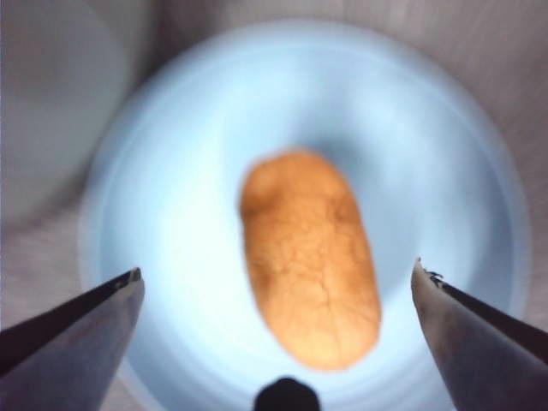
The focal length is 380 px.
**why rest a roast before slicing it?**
so it keeps more of its juices

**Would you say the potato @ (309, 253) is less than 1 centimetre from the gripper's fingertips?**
no

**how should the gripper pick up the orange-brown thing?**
Close the jaws gently around its narrower sides and lift straight up.

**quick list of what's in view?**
orange-brown oblong item, pale blue round dish, grey object, gripper fingers

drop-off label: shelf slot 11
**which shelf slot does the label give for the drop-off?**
The label gives shelf slot 11.

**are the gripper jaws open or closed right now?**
open

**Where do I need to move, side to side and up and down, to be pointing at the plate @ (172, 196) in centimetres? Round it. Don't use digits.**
six centimetres to the left / zero centimetres up

